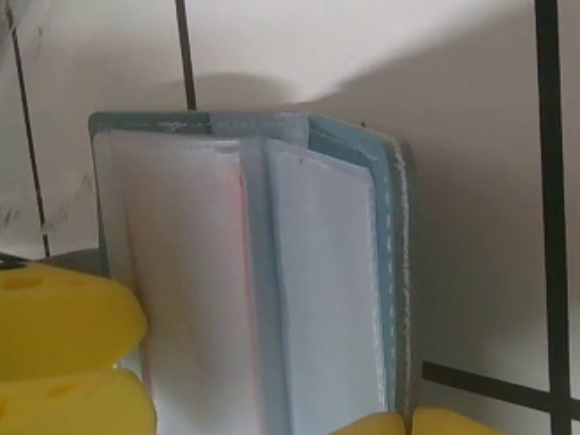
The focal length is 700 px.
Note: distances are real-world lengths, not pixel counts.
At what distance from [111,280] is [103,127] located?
45 mm

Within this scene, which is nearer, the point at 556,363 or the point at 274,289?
the point at 556,363

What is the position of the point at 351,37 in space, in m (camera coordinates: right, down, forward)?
(0.012, -0.035, 0.136)

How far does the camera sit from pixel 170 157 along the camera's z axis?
0.540 ft

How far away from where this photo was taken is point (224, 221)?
15.2 centimetres

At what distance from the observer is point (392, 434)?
0.083 meters

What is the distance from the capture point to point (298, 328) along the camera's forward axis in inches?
5.69

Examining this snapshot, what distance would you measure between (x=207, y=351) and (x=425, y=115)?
0.080m

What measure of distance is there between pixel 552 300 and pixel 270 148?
64 millimetres

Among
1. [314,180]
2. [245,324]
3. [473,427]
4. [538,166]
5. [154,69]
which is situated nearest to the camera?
[473,427]

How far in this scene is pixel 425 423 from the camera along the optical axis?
85mm

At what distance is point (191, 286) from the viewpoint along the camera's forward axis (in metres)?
0.170

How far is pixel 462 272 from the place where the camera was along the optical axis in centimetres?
12.6

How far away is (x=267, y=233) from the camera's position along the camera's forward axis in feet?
0.484

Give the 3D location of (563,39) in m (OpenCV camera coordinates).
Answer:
(0.042, -0.028, 0.103)

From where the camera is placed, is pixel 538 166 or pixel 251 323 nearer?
pixel 538 166

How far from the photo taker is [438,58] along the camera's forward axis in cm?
12.1

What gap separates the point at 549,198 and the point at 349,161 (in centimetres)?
3.5

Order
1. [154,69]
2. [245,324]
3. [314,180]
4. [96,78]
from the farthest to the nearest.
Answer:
[96,78] > [154,69] > [245,324] > [314,180]

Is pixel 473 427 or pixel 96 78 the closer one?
pixel 473 427

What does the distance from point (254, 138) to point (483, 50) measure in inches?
2.09

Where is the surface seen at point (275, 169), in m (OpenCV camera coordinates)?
(-0.003, -0.010, 0.144)

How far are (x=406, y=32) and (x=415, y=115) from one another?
0.015 meters
